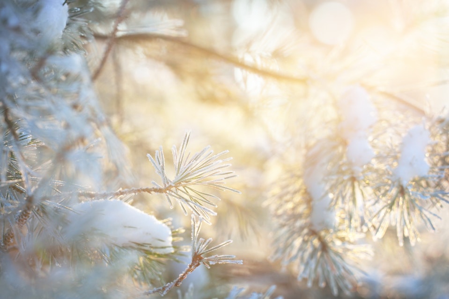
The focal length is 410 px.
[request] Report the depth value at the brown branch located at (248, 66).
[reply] Around 17.1 inches.
